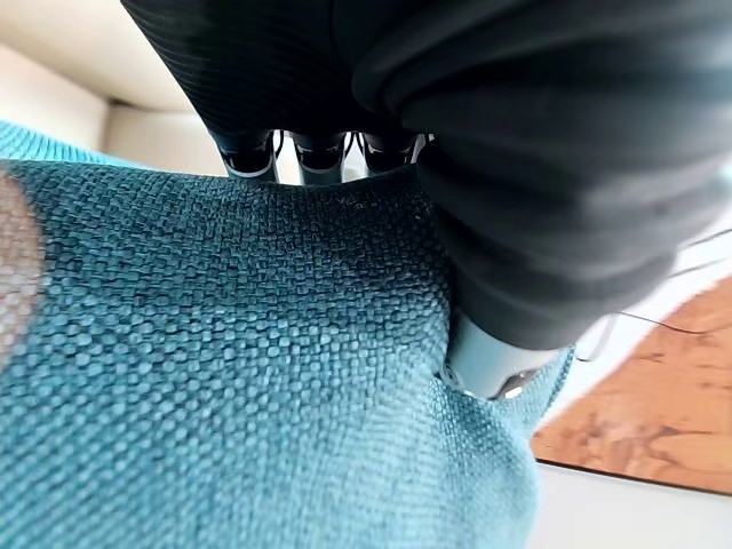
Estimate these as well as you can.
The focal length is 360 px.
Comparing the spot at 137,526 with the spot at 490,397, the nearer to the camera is the spot at 137,526.
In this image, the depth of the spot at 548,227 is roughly 5.5 cm.
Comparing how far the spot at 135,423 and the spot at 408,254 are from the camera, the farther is the spot at 408,254.
